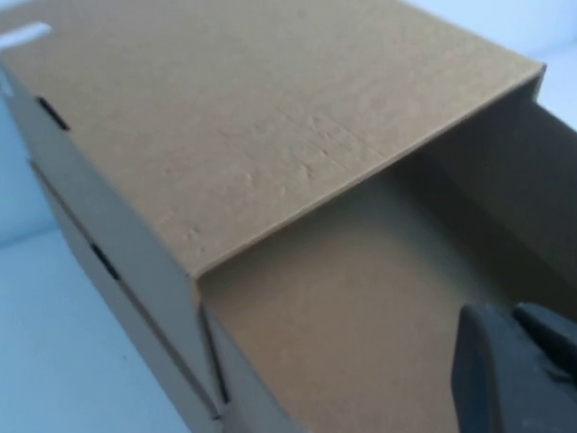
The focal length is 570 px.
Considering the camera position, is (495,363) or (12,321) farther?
(12,321)

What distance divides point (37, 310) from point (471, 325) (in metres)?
0.41

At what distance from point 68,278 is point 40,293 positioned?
0.89 inches

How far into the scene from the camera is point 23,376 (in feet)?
1.32

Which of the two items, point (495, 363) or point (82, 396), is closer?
point (495, 363)

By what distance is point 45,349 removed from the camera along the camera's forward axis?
416 mm

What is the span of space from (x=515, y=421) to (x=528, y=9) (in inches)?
23.25

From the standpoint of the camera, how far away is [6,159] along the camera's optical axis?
431mm

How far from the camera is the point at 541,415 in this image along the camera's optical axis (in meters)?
0.08

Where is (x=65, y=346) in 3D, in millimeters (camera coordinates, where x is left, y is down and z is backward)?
(161, 95, -417)

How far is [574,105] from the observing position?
1.906ft

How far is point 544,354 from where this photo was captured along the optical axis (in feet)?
0.32

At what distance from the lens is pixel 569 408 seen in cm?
8.1

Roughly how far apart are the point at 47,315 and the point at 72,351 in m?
0.04

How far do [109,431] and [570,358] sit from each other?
0.34 meters

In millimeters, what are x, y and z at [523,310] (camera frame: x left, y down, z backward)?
(-46, 18, -112)

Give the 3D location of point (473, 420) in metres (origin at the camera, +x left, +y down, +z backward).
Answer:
(-0.034, 0.037, -0.104)

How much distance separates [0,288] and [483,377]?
0.45 metres

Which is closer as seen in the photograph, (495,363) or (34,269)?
(495,363)

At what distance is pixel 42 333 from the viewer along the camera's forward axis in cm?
42.5

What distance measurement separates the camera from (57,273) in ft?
1.52
